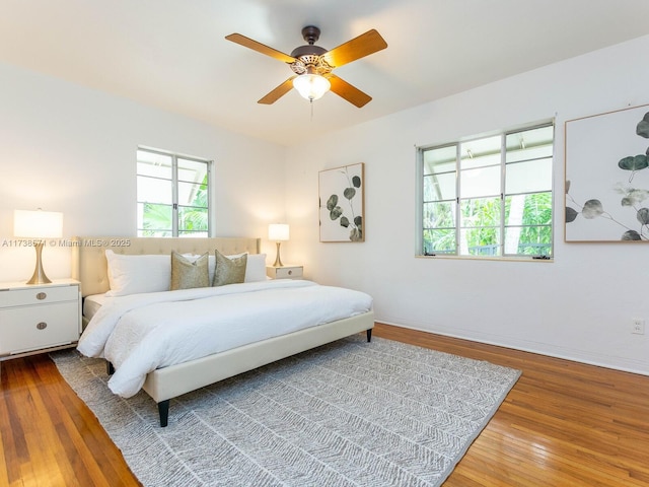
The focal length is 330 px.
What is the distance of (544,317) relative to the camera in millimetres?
3057

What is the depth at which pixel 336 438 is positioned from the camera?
177 centimetres

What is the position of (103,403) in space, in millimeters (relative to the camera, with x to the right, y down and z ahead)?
(-1439, 1042, 2129)

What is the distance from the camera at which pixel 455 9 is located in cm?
224

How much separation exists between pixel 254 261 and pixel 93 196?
1.82 meters

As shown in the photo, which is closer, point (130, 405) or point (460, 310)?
point (130, 405)

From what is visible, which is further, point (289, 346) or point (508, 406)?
point (289, 346)

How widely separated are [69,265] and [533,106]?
4.87 meters

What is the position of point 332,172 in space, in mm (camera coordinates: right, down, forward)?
(110, -1018, 4711)

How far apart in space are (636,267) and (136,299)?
397 centimetres

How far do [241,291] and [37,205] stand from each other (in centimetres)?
215

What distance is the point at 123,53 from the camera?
2.74m

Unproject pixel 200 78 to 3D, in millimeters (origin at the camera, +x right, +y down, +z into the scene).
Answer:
(-1205, -1598, 3164)

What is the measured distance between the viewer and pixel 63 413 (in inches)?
79.6

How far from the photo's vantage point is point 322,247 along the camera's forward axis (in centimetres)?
491

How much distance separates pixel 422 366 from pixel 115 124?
13.1 ft

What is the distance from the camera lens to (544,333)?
3057 mm

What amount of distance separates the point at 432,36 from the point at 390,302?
2881 millimetres

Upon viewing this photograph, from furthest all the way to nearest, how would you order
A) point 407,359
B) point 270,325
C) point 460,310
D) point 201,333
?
1. point 460,310
2. point 407,359
3. point 270,325
4. point 201,333

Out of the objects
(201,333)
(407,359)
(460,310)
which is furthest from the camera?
(460,310)

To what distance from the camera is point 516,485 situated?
144cm

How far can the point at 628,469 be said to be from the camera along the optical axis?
154 cm

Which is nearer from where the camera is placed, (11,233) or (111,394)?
(111,394)
